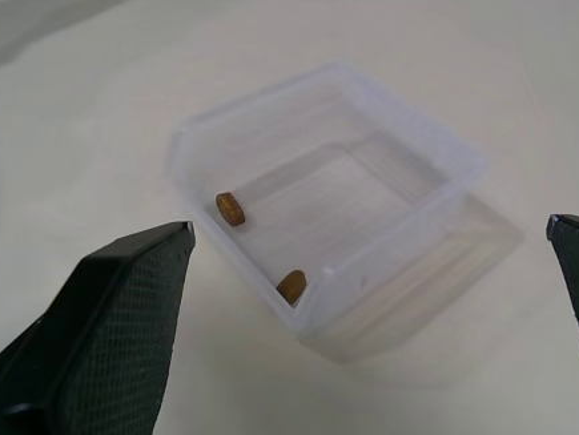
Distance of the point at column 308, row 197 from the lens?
27.0 cm.
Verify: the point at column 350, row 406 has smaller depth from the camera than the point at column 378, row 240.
Yes.
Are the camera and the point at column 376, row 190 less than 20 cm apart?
No.
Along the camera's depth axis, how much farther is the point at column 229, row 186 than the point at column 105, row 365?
20.6 cm.
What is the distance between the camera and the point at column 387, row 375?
20.4 cm.
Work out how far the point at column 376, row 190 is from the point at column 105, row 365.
21.8 cm.
